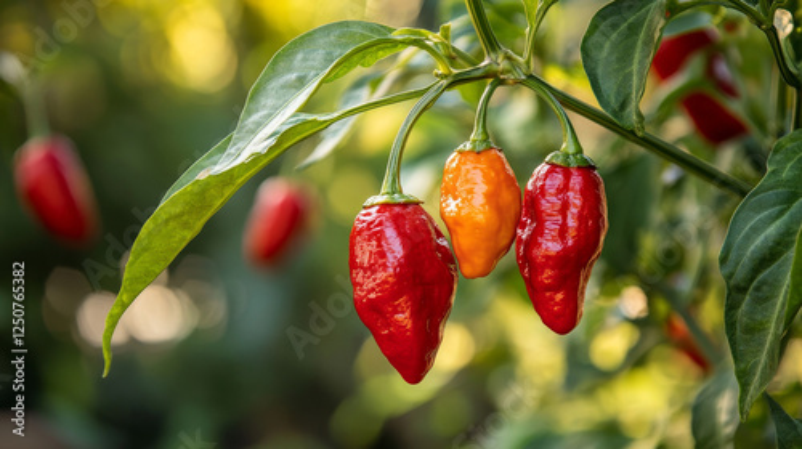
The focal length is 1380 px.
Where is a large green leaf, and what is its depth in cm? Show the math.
Pixel: (251, 145)
Endpoints: (103, 353), (363, 23)
Size in the image = √((363 - 103)² + (353 - 23)²) = 420 px
Actual size ≈ 10.8 cm
Depth = focal length × actual size / size in the image = 1380 × 10.8 / 420 = 35.5 cm
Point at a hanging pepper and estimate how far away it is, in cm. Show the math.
Pixel: (480, 199)
Endpoints: (480, 276), (491, 82)
Size in the image = √((491 - 480)² + (276 - 82)²) = 194 px
Actual size ≈ 5.1 cm
Depth = focal length × actual size / size in the image = 1380 × 5.1 / 194 = 36.3 cm
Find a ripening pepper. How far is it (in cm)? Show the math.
Pixel: (403, 283)
Endpoints: (390, 204), (417, 382)
Size in the image = √((417 - 390)² + (382 - 204)²) = 180 px
Actual size ≈ 4.8 cm
Depth = focal length × actual size / size in the image = 1380 × 4.8 / 180 = 36.8 cm
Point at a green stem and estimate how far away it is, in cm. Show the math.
Pixel: (648, 141)
Endpoints: (526, 79), (748, 193)
Size in the image = √((748 - 526)² + (193 - 79)²) = 250 px
Actual size ≈ 7.0 cm
Depth = focal length × actual size / size in the image = 1380 × 7.0 / 250 = 38.6 cm
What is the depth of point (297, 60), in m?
0.359
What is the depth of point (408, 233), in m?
0.367
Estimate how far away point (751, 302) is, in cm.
35.5
